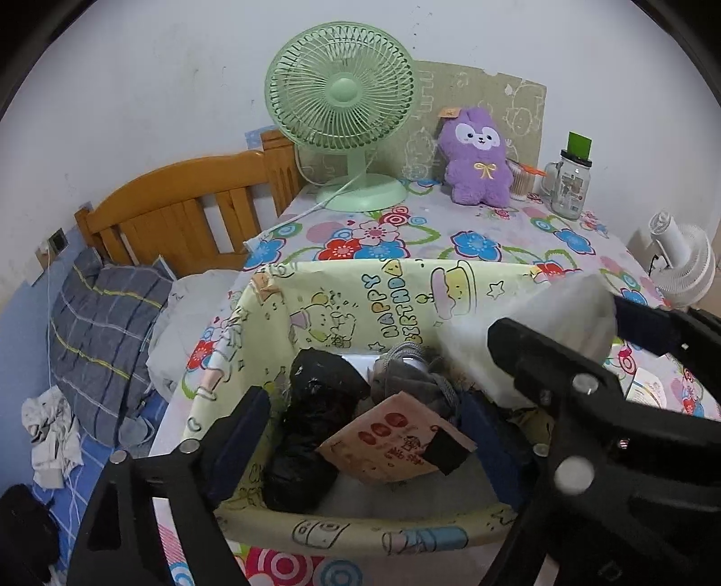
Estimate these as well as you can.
Q1. please estimate depth for point (285, 180)
A1. 54.8cm

Q2. What's the depth to point (181, 192)?
A2. 56.6cm

Q3. Check which of point (354, 194) and point (312, 478) is farther from the camera.
A3. point (354, 194)

Q4. i need the depth for point (442, 170)
A4. 54.7cm

Q5. Point (441, 474) — depth?
A5. 15.7cm

